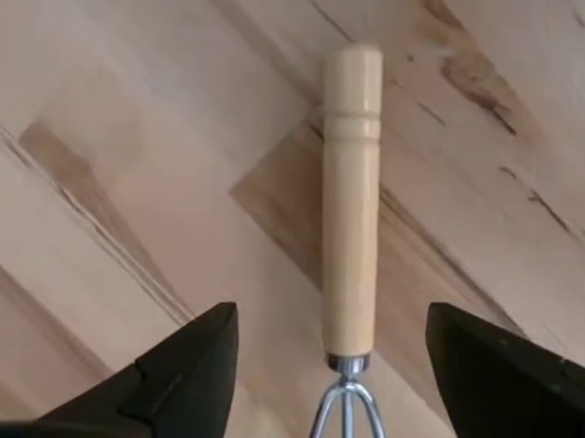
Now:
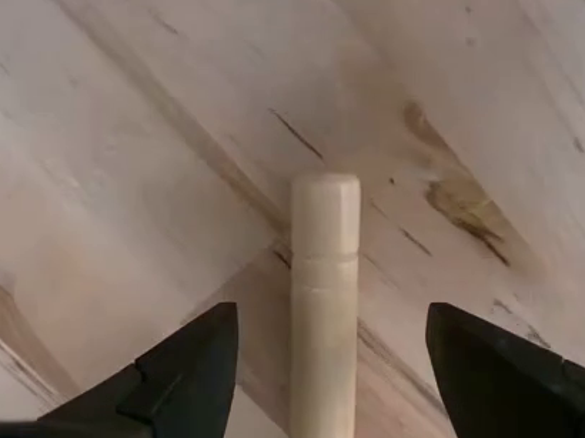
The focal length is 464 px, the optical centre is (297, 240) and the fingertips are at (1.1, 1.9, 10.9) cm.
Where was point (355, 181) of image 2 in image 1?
[378, 52]
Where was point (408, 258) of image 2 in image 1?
[426, 131]
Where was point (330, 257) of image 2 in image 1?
[356, 116]
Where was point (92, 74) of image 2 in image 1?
out of view
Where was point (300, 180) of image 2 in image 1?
[331, 55]
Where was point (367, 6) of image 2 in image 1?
out of view
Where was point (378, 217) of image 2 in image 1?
[399, 92]
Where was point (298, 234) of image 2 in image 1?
[328, 102]
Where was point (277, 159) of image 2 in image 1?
[313, 41]
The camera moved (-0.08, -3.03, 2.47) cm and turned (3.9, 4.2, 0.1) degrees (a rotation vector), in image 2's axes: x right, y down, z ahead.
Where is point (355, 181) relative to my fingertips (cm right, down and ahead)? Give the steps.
In image 1: (378, 52)
Lens distortion: small
With the camera's turn undone = (378, 52) rotated by (-3.9, -4.2, -0.1) degrees = (341, 89)
Disparity in y = 89 − 181 = -92 px
Pixels from centre = 89 − 240 = -151 px
Depth = (focal length × move down − pixels from centre × move ahead) / disparity = (464 × (-3.03) − (-151) × 2.47) / (-92) = (-1405.92 − (-372.97)) / (-92) = -1032.95 / (-92) = 11.2 cm
Right of the camera = (x − centre x) × depth / focal length = (355 − 297) × 11.2 / 464 = 1.4 cm
Down from the camera = (y − centre y) × depth / focal length = (181 − 240) × 11.2 / 464 = -1.4 cm
Offset = (right, down, depth) − fingertips = (1.4, -1.4, 11.2) − (1.1, 1.9, 10.9) = (0.3, -3.3, 0.3) cm
Between the fingers? no
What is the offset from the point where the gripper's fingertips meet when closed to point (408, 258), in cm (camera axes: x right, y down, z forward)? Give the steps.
In image 1: (426, 131)
Lens distortion: small
With the camera's turn undone = (426, 131) rotated by (-3.9, -4.2, -0.1) degrees = (388, 165)
Disparity in y = 165 − 258 = -93 px
Pixels from centre = 165 − 240 = -75 px
Depth = (focal length × move down − pixels from centre × move ahead) / disparity = (464 × (-3.03) − (-75) × 2.47) / (-93) = (-1405.92 − (-185.25)) / (-93) = -1220.67 / (-93) = 13.1 cm
Right of the camera = (x − centre x) × depth / focal length = (408 − 297) × 13.1 / 464 = 3.1 cm
Down from the camera = (y − centre y) × depth / focal length = (258 − 240) × 13.1 / 464 = 0.5 cm
Offset = (right, down, depth) − fingertips = (3.1, 0.5, 13.1) − (1.1, 1.9, 10.9) = (2.0, -1.4, 2.2) cm
Between the fingers? no
